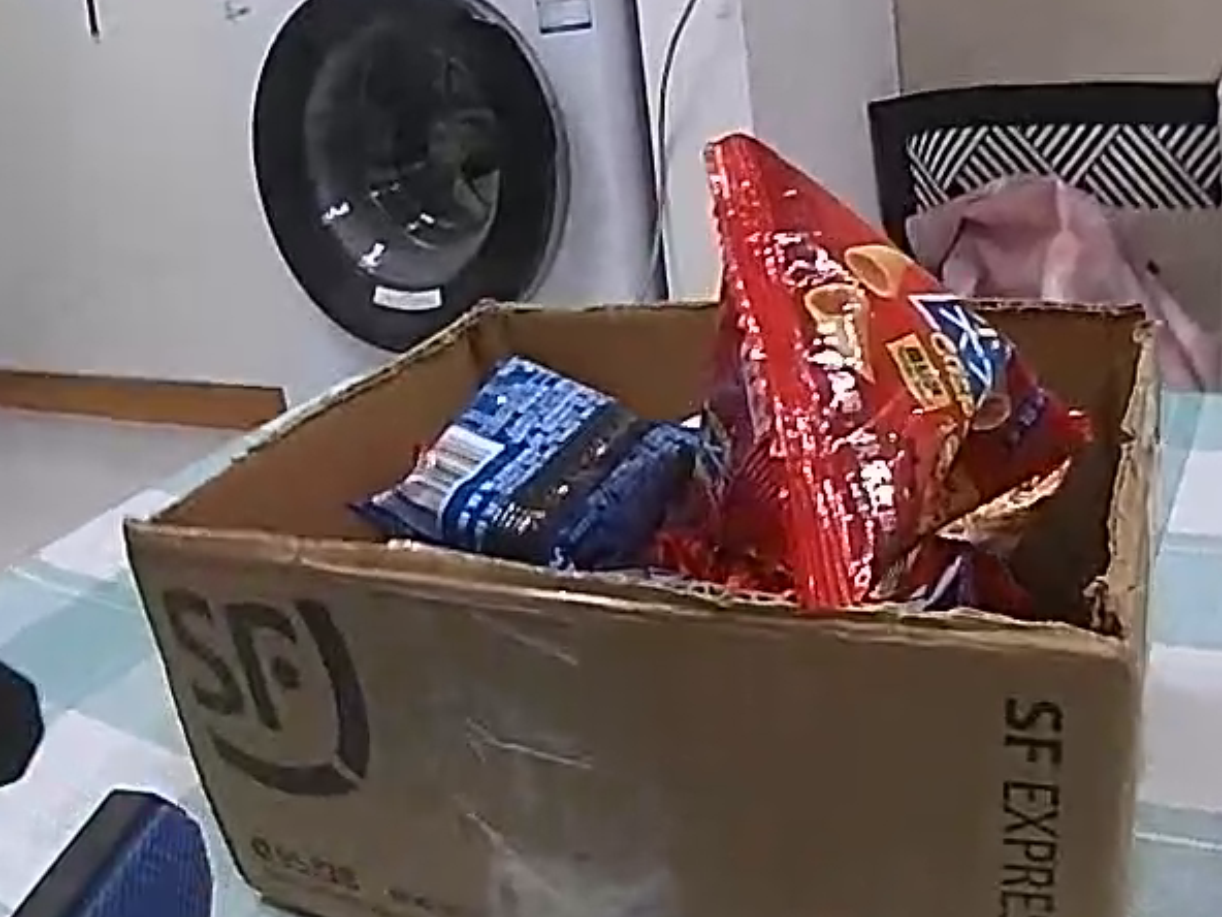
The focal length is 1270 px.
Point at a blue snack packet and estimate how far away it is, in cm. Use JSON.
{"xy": [552, 471], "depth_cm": 27.2}
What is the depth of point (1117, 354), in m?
0.308
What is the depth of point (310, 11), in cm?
153.8
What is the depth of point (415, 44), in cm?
154.1
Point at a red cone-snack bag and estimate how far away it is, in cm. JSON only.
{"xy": [884, 424], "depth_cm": 20.9}
